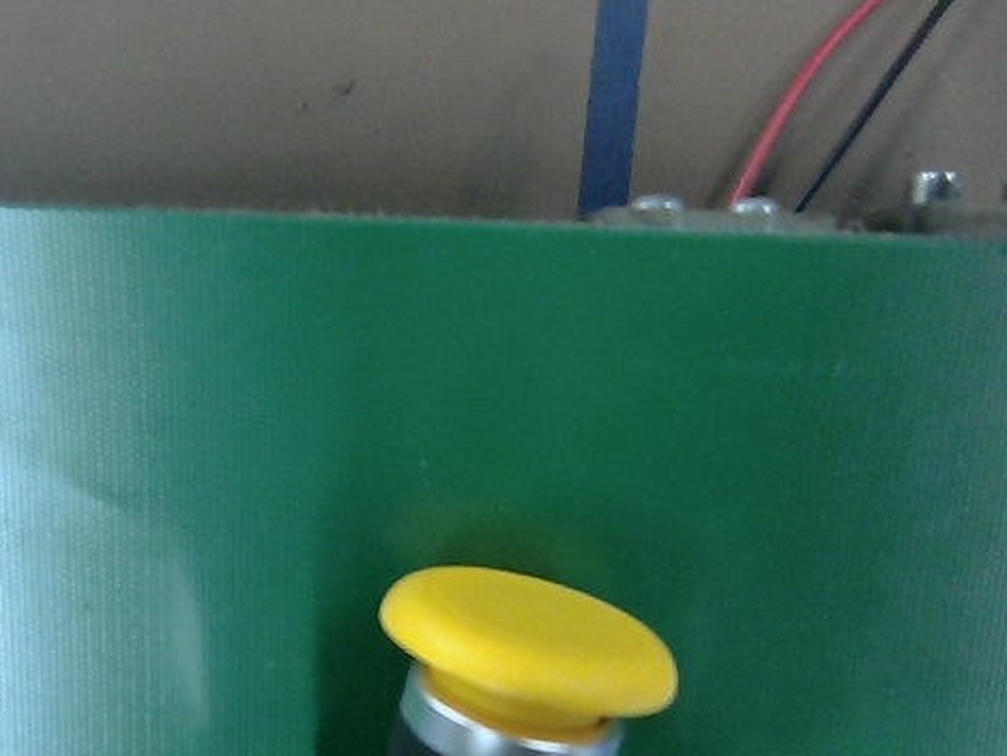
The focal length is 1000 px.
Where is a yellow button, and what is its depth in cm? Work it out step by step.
Pixel: (527, 653)
Edge pixels: (381, 608), (668, 704)
Size in pixels = sqrt((668 - 381)**2 + (704 - 608)**2) = 303 px
Physical size ~ 4.1 cm
Distance from the camera = focal length * physical size / size in pixels = 1000 * 4.1 / 303 = 13.5 cm
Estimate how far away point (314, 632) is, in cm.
15.5
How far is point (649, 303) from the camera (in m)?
0.144
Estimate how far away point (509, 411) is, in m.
0.148
